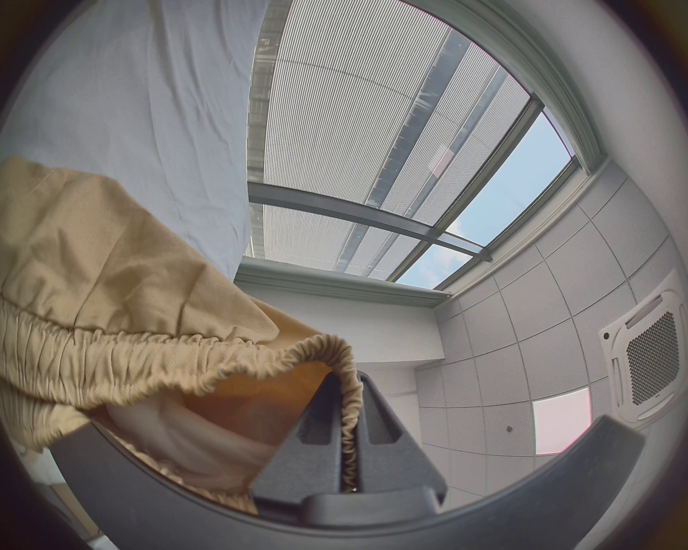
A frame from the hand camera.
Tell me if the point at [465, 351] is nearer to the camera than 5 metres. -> Yep.
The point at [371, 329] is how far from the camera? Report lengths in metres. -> About 2.25 metres from the camera.
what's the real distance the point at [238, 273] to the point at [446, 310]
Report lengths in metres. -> That's roughly 2.78 metres.
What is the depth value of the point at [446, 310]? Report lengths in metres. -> Its depth is about 2.52 metres.
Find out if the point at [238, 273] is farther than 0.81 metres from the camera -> Yep.
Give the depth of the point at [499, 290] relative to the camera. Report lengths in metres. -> About 1.77 metres from the camera.
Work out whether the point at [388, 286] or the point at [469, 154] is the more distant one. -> The point at [388, 286] sits farther back.
